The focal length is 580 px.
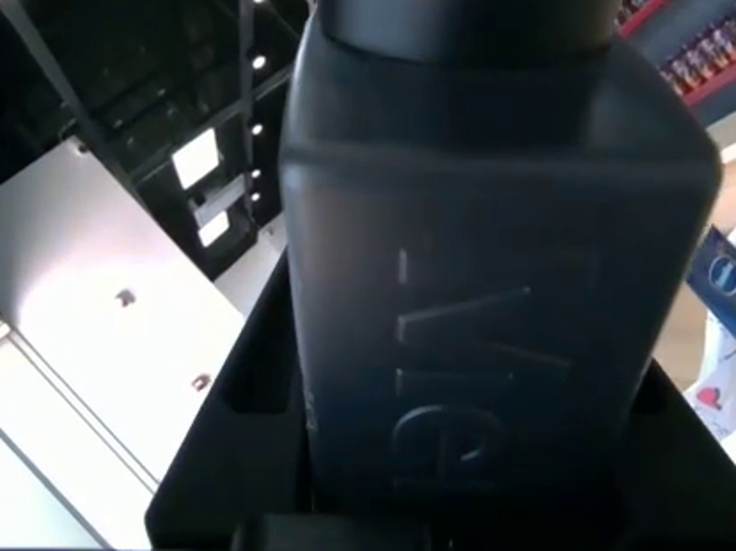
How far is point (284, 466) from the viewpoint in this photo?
7.2 centimetres

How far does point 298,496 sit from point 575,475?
0.111 feet

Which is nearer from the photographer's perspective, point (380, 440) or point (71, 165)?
point (380, 440)

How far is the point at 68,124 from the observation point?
4.167 metres

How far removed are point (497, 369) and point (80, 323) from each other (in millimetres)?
4302

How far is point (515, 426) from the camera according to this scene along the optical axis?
0.066 metres

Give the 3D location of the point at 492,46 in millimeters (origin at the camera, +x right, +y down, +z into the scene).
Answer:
(12, -21, 54)

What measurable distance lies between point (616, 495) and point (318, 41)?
63 mm

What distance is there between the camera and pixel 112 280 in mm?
3992

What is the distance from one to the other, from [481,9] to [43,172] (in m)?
4.664

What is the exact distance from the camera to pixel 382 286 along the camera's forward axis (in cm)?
5.5

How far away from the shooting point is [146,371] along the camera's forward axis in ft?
12.760

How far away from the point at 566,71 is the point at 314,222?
2.9 cm

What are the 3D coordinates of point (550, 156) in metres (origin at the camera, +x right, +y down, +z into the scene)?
(0.015, -0.010, 0.047)

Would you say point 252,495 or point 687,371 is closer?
point 252,495

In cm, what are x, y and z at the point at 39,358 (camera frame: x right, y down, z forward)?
(-210.4, 53.6, 378.7)

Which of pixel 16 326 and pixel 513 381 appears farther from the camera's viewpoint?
pixel 16 326

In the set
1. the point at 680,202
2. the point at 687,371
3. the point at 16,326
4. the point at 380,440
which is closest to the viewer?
the point at 680,202

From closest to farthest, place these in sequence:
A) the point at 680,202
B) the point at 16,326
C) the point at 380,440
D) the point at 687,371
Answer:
the point at 680,202 < the point at 380,440 < the point at 687,371 < the point at 16,326

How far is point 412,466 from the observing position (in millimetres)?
71

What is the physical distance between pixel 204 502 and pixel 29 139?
4.700m

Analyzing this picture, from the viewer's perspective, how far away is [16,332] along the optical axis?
3824 mm

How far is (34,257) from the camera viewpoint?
3943 mm
